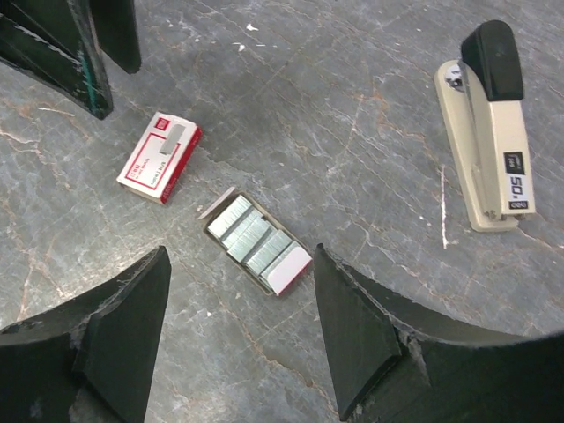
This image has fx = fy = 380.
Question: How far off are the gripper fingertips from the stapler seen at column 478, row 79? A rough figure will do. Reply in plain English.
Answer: The distance from the fingertips to the stapler seen at column 478, row 79 is 10 inches.

